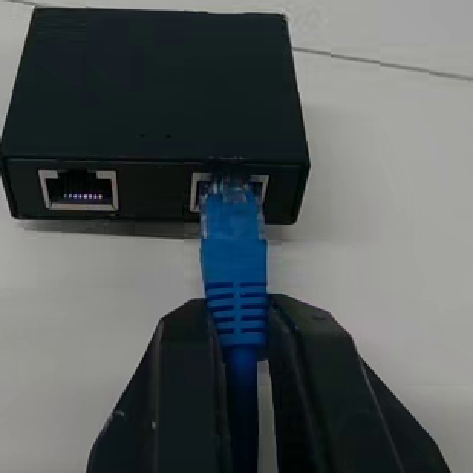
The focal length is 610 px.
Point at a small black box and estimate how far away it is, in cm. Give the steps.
Pixel: (153, 81)
Opposite edges: (6, 115), (303, 123)
Apparent size = √((303 − 6)² + (123 − 115)²) = 297 px
Physical size ≈ 5.8 cm
Distance = focal length × physical size / apparent size = 610 × 5.8 / 297 = 11.9 cm
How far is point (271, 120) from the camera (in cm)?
11.9
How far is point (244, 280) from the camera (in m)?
0.096
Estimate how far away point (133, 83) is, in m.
0.123
